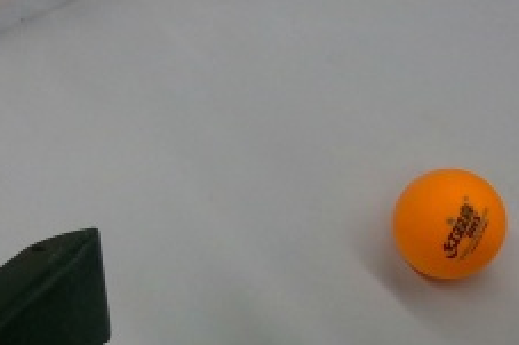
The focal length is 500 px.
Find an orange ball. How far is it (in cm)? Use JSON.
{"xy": [446, 215], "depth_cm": 16.3}
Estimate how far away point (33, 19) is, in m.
0.251
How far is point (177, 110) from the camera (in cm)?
22.6
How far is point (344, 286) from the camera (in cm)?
18.9
